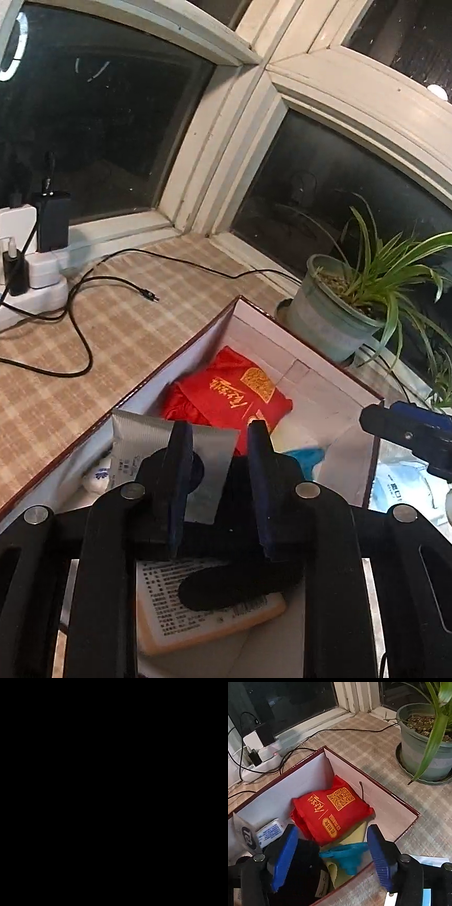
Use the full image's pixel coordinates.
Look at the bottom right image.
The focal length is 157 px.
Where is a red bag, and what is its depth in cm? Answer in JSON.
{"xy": [331, 812], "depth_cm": 23.9}
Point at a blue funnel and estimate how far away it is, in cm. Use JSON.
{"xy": [349, 855], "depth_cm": 19.6}
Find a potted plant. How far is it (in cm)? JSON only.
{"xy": [429, 753], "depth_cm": 15.0}
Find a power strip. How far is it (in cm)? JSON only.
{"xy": [270, 766], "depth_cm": 39.7}
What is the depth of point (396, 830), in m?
0.214
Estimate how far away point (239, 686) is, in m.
0.308
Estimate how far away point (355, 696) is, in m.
0.463
